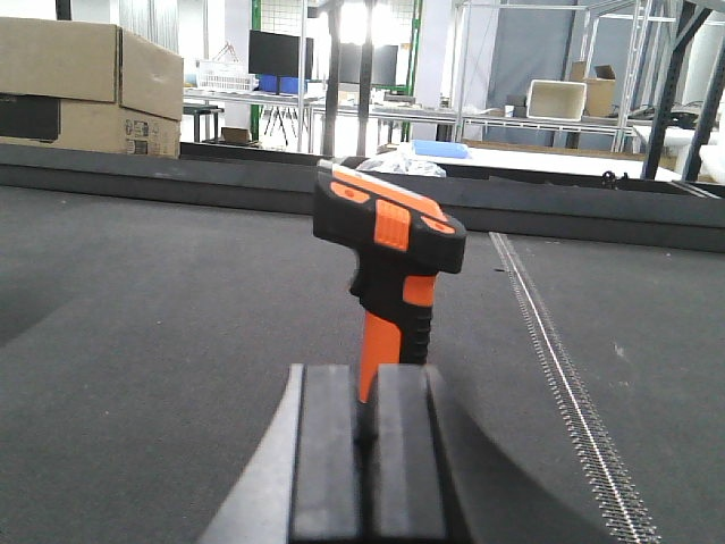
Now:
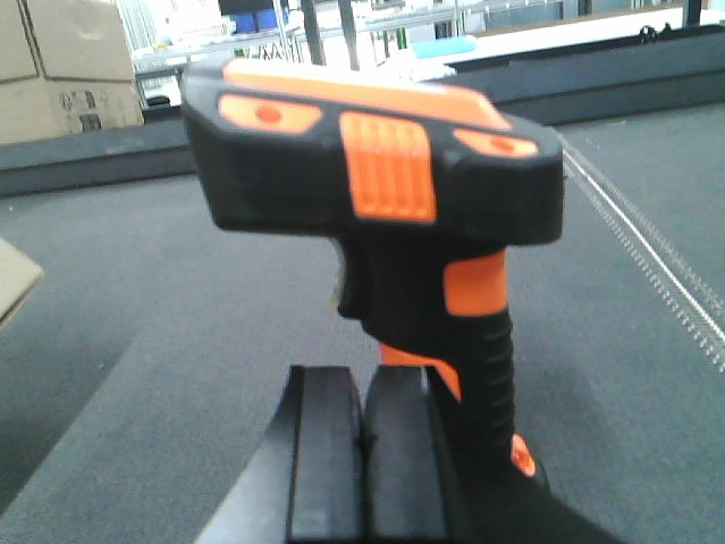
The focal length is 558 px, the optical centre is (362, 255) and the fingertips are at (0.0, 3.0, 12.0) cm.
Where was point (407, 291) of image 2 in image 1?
[386, 284]
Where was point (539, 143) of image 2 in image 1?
[455, 229]
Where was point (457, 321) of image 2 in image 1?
[406, 306]
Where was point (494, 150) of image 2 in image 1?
[436, 228]
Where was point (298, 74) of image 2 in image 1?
[363, 178]
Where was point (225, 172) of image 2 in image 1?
[327, 211]
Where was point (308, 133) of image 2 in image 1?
[363, 204]
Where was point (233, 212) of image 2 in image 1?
[326, 229]
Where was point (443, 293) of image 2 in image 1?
[402, 289]
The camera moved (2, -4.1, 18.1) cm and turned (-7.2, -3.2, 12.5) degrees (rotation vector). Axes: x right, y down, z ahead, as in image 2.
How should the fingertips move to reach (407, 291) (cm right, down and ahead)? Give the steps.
Match in image 1: (386, 284)
Lens distortion: small
Corrected for the turn = (386, 284) rotated by (7.2, 3.2, -12.5) degrees = (415, 205)
Parallax in y = 205 - 291 = -86 px
Pixels from centre = 205 - 255 = -50 px
Depth = (focal length * move down - pixels from centre * move ahead) / parallax = (558 * (-4.1) - (-50) * 18.1) / (-86) = (-2287.8 - (-905)) / (-86) = -1382.8 / (-86) = 16.1 cm
Right of the camera = (x - centre x) * depth / focal length = (407 - 362) * 16.1 / 558 = 1.3 cm
Down from the camera = (y - centre y) * depth / focal length = (291 - 255) * 16.1 / 558 = 1.0 cm
Offset = (right, down, depth) - fingertips = (1.3, 1.0, 16.1) - (0.0, 3.0, 12.0) = (1.3, -2.0, 4.1) cm
If I closed now, would that point be between the fingertips? no
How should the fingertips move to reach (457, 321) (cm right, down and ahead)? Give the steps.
Match in image 1: (406, 306)
Lens distortion: small
Corrected for the turn = (406, 306) rotated by (7.2, 3.2, -12.5) degrees = (440, 222)
Parallax in y = 222 - 321 = -99 px
Pixels from centre = 222 - 255 = -33 px
Depth = (focal length * move down - pixels from centre * move ahead) / parallax = (558 * (-4.1) - (-33) * 18.1) / (-99) = (-2287.8 - (-597.3)) / (-99) = -1690.5 / (-99) = 17.1 cm
Right of the camera = (x - centre x) * depth / focal length = (457 - 362) * 17.1 / 558 = 2.9 cm
Down from the camera = (y - centre y) * depth / focal length = (321 - 255) * 17.1 / 558 = 2.0 cm
Offset = (right, down, depth) - fingertips = (2.9, 2.0, 17.1) - (0.0, 3.0, 12.0) = (2.9, -1.0, 5.1) cm
If I closed now, would that point be between the fingertips? no
